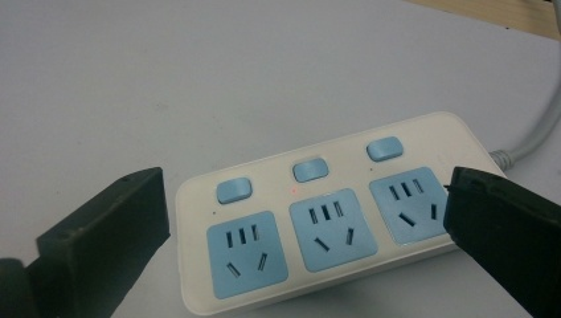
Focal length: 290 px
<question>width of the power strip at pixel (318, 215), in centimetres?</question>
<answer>roughly 7.0 centimetres</answer>
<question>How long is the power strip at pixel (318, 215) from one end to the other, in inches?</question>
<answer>Roughly 6.4 inches.</answer>
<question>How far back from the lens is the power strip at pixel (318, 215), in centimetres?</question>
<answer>14.0 centimetres or so.</answer>
